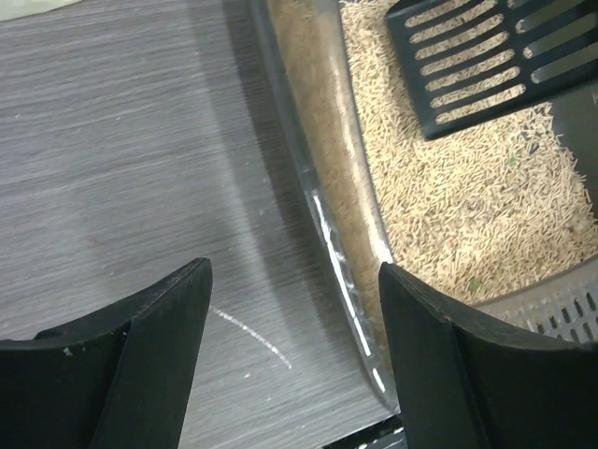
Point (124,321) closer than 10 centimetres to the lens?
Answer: yes
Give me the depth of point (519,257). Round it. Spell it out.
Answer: twenty-eight centimetres
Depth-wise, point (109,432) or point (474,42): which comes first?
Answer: point (109,432)
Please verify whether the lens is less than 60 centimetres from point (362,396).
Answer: yes
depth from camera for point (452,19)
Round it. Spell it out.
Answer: twenty-seven centimetres
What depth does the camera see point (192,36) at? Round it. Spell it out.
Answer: twenty-five centimetres
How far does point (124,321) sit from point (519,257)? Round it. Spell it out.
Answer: twenty-nine centimetres
